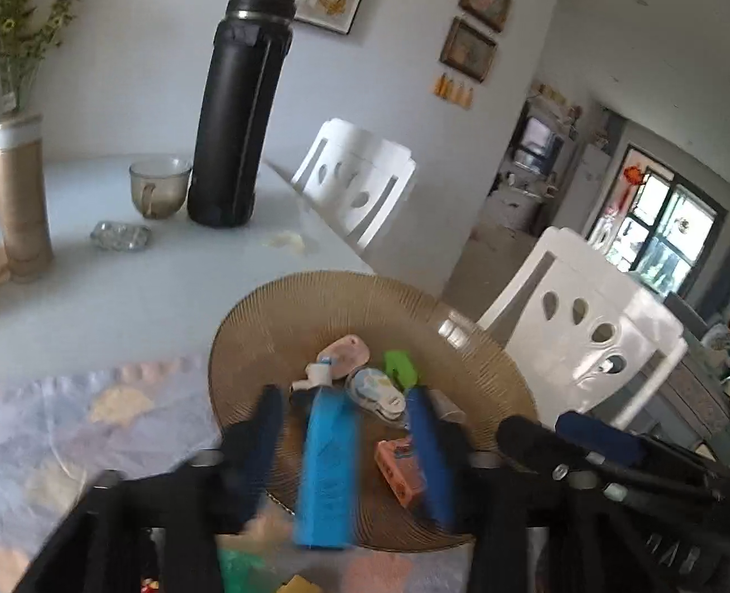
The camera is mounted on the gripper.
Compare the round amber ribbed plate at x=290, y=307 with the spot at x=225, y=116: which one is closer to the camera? round amber ribbed plate at x=290, y=307
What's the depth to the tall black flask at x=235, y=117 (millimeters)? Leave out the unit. 388
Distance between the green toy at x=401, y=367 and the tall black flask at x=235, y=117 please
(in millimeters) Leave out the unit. 375
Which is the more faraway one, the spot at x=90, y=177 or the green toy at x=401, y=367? spot at x=90, y=177
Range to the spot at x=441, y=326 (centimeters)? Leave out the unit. 33.9
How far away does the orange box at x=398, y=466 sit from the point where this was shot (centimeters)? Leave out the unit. 22.3
